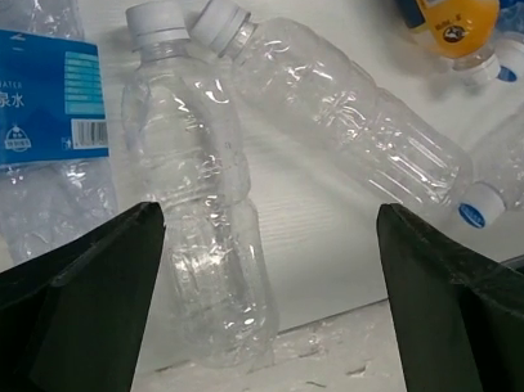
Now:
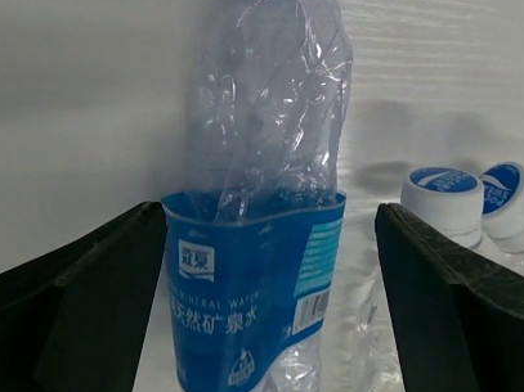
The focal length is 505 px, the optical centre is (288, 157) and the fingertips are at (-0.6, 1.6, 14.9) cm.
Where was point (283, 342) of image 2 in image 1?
[65, 151]
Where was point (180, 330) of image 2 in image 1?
out of view
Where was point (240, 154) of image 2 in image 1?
out of view
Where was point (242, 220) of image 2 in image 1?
out of view
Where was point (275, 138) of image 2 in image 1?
out of view
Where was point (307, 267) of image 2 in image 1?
[71, 90]
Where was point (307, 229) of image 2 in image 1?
[60, 53]
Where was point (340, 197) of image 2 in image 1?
[90, 42]
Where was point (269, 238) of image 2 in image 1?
[22, 46]
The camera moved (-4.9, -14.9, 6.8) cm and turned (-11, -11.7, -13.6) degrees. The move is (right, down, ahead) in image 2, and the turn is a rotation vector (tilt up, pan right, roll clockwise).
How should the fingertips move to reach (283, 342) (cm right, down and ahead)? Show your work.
Same point in image 1: (65, 151)
Lens distortion: small
Corrected for the turn = (65, 151) rotated by (11, 11.7, 13.6) degrees = (193, 18)
Disparity in y = 18 - 342 = -324 px
Pixels from centre = 18 - 157 = -139 px
Depth = (focal length × move down - pixels from centre × move ahead) / disparity = (505 × (-14.9) - (-139) × 6.8) / (-324) = (-7524.5 - (-945.2)) / (-324) = -6579.3 / (-324) = 20.3 cm
Right of the camera = (x - centre x) × depth / focal length = (283 - 288) × 20.3 / 505 = -0.2 cm
Down from the camera = (y - centre y) × depth / focal length = (342 - 157) × 20.3 / 505 = 7.4 cm
From the fingertips = (right, down, depth) - fingertips = (-0.2, 7.4, 20.3) - (-0.6, 1.6, 14.9) = (0.4, 5.8, 5.4) cm
Between the fingers? no
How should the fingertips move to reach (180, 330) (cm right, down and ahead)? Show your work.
Same point in image 1: out of view, so can't triangulate
Depth ≈ 17.3 cm
Right of the camera = (x - centre x) × depth / focal length = (180 - 288) × 17.3 / 505 = -3.7 cm
Down from the camera = (y - centre y) × depth / focal length = (330 - 157) × 17.3 / 505 = 5.9 cm
From the fingertips = (right, down, depth) - fingertips = (-3.7, 5.9, 17.3) - (-0.6, 1.6, 14.9) = (-3.1, 4.3, 2.4) cm
Between the fingers? no
